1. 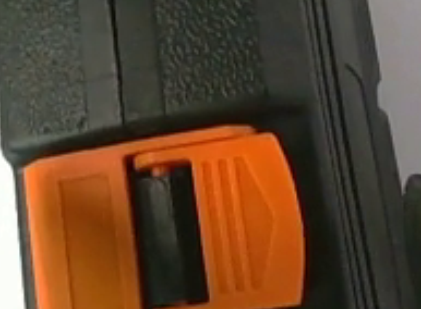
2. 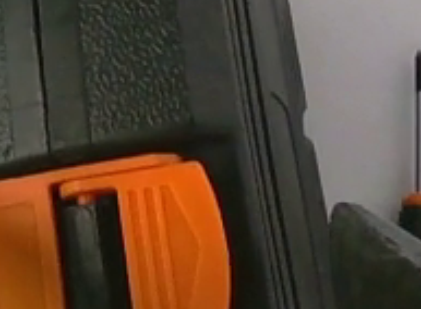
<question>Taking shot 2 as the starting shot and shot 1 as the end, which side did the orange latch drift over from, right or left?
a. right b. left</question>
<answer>b.</answer>
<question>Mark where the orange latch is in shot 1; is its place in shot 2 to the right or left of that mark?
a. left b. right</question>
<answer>a.</answer>
